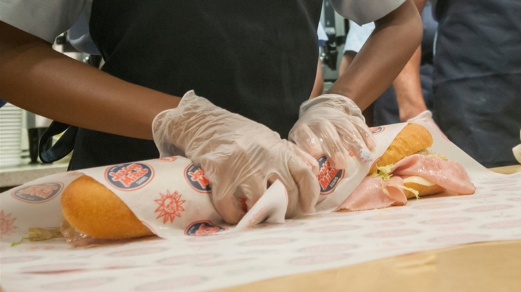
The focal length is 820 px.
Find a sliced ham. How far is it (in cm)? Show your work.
Pixel: (402, 171)
Opposite edges: (339, 206), (462, 169)
Size in the image = √((462 - 339)² + (206 - 169)²) = 128 px
Physical size ≈ 12.6 cm
Distance = focal length × physical size / size in the image = 820 × 12.6 / 128 = 80.7 cm
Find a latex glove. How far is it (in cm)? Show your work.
Pixel: (236, 156)
Opposite edges: (157, 115), (316, 200)
Size in the image = √((316 - 157)² + (200 - 115)²) = 180 px
Physical size ≈ 15.6 cm
Distance = focal length × physical size / size in the image = 820 × 15.6 / 180 = 71.1 cm
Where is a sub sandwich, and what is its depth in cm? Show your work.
Pixel: (369, 194)
Opposite edges: (65, 217), (462, 167)
Size in the image = √((462 - 65)² + (217 - 167)²) = 400 px
Physical size ≈ 37.6 cm
Distance = focal length × physical size / size in the image = 820 × 37.6 / 400 = 77.1 cm
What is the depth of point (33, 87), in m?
0.738
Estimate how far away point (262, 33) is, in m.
0.841
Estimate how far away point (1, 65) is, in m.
0.738
